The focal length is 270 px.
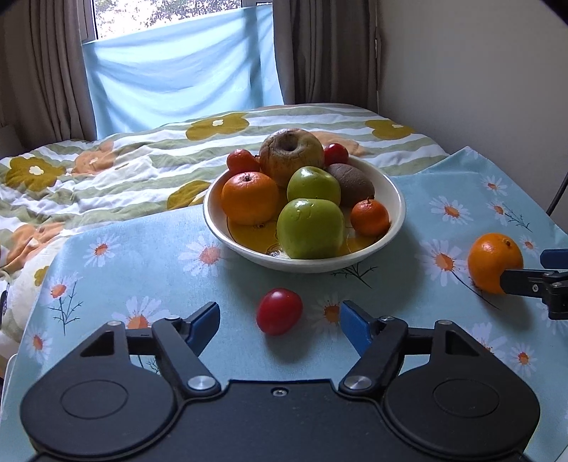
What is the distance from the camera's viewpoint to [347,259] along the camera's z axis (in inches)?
7.35

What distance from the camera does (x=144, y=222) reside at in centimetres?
28.8

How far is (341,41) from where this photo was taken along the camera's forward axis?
107.5cm

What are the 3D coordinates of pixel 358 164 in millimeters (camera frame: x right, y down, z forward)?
(92, -97, 293)

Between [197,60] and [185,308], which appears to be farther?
[197,60]

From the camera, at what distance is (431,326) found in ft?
0.577

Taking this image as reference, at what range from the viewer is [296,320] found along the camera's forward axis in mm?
181

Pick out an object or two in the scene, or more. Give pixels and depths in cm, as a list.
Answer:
- white bowl [394, 227]: 20.7 cm
- red cherry tomato [279, 311]: 17.4 cm

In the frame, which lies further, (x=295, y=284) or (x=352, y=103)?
(x=352, y=103)

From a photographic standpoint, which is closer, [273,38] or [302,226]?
[302,226]

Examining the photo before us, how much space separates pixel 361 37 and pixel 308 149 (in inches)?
53.10

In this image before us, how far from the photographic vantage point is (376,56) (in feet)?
3.534

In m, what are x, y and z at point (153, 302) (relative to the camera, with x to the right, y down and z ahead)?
(-0.109, 0.049, 0.207)

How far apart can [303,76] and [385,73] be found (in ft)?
1.482

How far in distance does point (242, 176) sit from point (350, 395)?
0.224 meters

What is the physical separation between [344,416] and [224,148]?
2.917 feet

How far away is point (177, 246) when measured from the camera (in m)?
0.255

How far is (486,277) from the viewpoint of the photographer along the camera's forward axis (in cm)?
17.4
